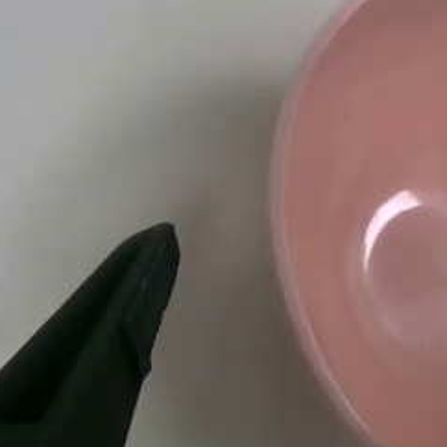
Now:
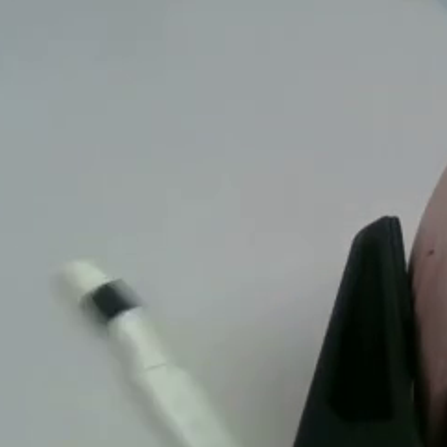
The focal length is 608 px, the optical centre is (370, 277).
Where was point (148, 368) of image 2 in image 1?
out of view
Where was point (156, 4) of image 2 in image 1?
out of view
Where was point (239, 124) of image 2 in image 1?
out of view
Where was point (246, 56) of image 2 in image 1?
out of view
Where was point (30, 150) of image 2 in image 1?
out of view
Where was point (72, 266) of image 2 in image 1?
out of view
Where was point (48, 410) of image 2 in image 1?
out of view
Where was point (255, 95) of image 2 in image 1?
out of view
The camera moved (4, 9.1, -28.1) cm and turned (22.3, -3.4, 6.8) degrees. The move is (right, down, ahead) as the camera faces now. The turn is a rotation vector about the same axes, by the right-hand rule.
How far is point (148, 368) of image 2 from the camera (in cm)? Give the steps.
Match in image 1: out of view, so can't triangulate
Estimated depth ≈ 38.4 cm
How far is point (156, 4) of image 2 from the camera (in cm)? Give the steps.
Match in image 1: out of view, so can't triangulate
Estimated depth ≈ 63.0 cm
